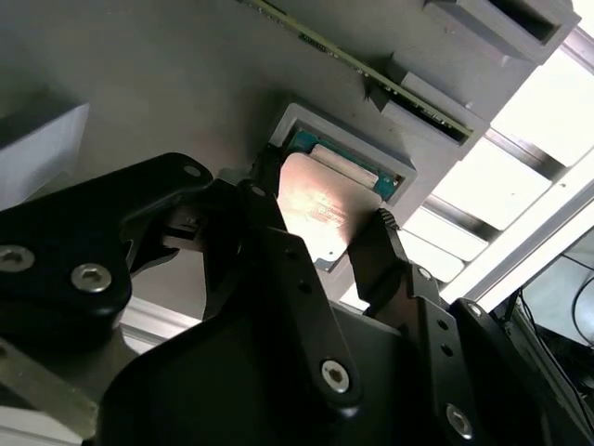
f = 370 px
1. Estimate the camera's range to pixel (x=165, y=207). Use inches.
Approximately 3.7 inches.
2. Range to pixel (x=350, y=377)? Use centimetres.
6.4 centimetres or so.
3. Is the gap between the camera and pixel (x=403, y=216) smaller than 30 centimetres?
Yes.
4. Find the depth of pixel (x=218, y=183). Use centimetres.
Close to 11.3 centimetres.
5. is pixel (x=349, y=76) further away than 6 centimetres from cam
Yes.
